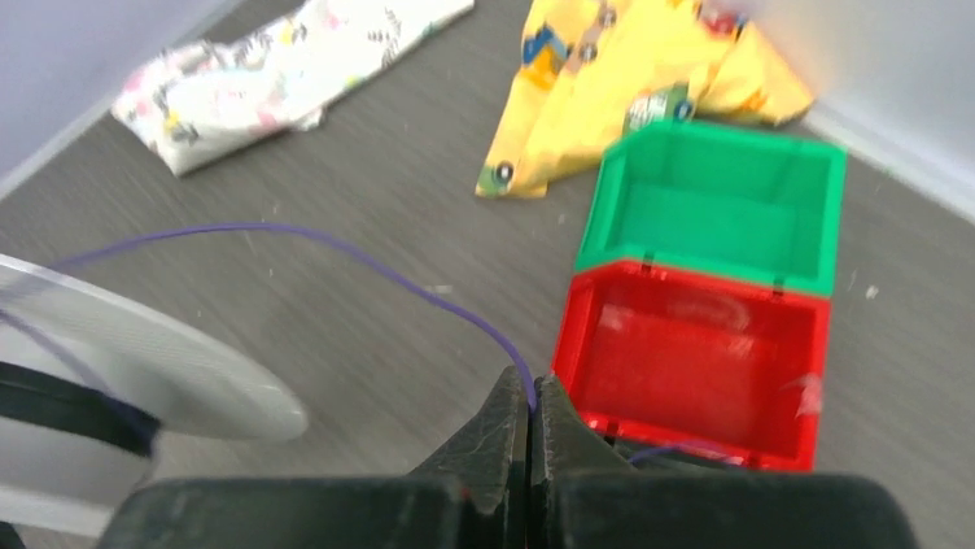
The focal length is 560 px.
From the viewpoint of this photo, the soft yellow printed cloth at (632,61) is 52.5 cm away.
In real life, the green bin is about 18.2 cm long.
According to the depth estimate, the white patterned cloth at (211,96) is 52.6 cm from the camera.
